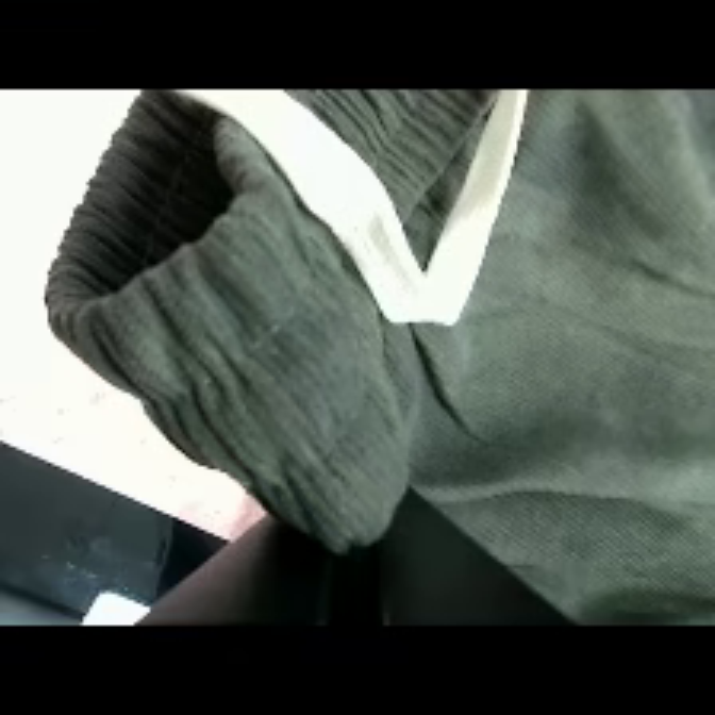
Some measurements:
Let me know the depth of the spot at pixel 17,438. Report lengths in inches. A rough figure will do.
The camera is 8 in from the spot at pixel 17,438.
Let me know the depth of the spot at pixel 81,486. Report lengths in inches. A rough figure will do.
The camera is 8 in from the spot at pixel 81,486.
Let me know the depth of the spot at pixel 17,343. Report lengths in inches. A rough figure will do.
The camera is 8 in from the spot at pixel 17,343.
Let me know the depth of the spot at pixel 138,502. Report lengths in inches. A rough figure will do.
The camera is 9 in from the spot at pixel 138,502.
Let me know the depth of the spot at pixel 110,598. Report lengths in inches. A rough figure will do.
The camera is 9 in from the spot at pixel 110,598.
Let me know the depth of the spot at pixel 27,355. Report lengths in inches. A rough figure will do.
The camera is 8 in from the spot at pixel 27,355.
